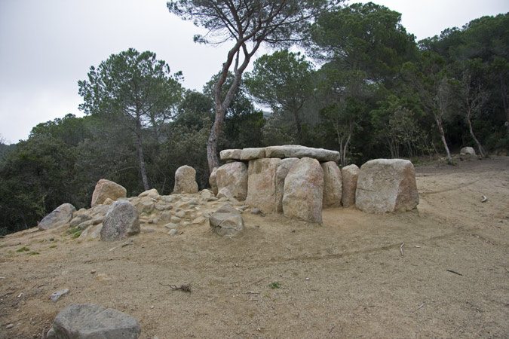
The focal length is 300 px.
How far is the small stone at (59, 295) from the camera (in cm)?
271.7
